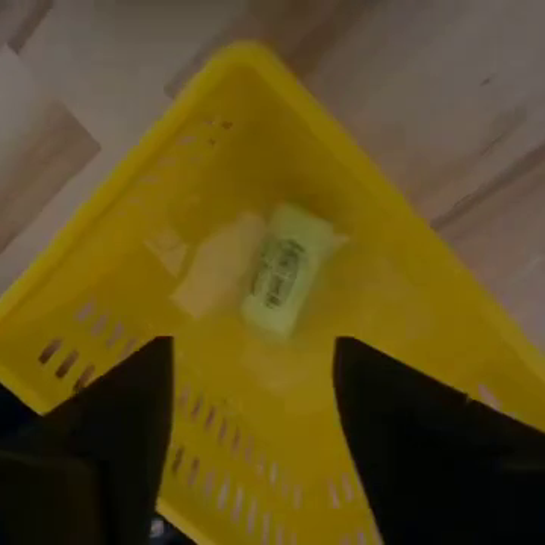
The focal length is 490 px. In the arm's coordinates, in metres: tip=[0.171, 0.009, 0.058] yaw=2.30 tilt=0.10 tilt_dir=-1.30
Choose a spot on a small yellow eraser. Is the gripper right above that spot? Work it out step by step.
Small yellow eraser: pixel (286, 273)
Going straight down, the gripper lands at: (261, 269)
Gap right in the image ≈ 0.009 m
Gap up in the image ≈ 0.000 m
Image right, in the arm's axes = (cos(yaw), sin(yaw)) = (cos(2.30), sin(2.30)) = (-0.666, 0.746)
Image up, in the arm's axes = (-sin(yaw), cos(yaw)) = (-0.746, -0.666)
Move = gap right * image right + gap up * image up = 0.009 * (-0.666, 0.746) + 0.000 * (-0.746, -0.666) = (-0.006, 0.007) m
Target = tip + move = (0.171, 0.009) + (-0.006, 0.007) = (0.165, 0.016) m
Length of the move = sqrt((-0.006)^2 + 0.007^2) = 0.009 m
Lined up (within 0.02 m)? 0.009 < 0.02, so yes
